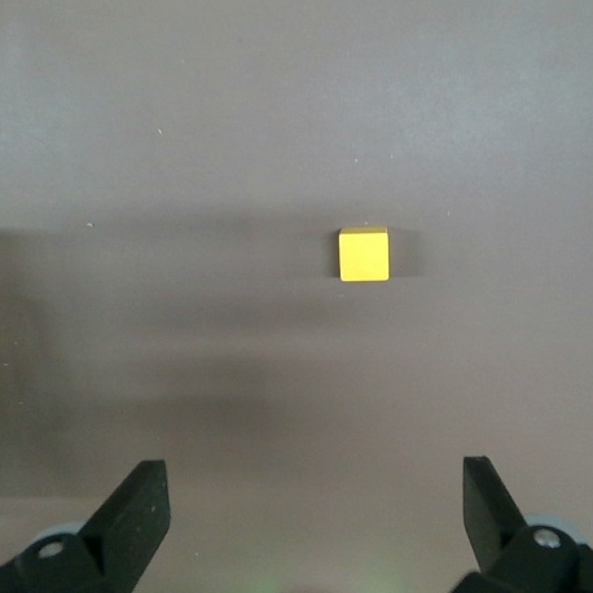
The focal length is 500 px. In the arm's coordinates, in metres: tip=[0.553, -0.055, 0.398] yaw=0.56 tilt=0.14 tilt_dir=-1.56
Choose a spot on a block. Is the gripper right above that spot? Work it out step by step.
Block: pixel (364, 246)
Where the gripper would land: (360, 259)
Gap right in the picture ≈ 0.004 m
Gap up in the picture ≈ 0.013 m
Picture right, in the arm's axes = (cos(yaw), sin(yaw)) = (cos(0.56), sin(0.56)) = (0.847, 0.531)
Picture up, in the arm's axes = (-sin(yaw), cos(yaw)) = (-0.531, 0.847)
Move = gap right × picture right + gap up × picture up = 0.004 × (0.847, 0.531) + 0.013 × (-0.531, 0.847) = (-0.004, 0.013) m
Goal = tip + move = (0.553, -0.055) + (-0.004, 0.013) = (0.549, -0.042) m
Distance to move = √((-0.004)² + 0.013²) = 0.014 m
Lined up (within 0.02 m)? 0.014 < 0.02, so yes
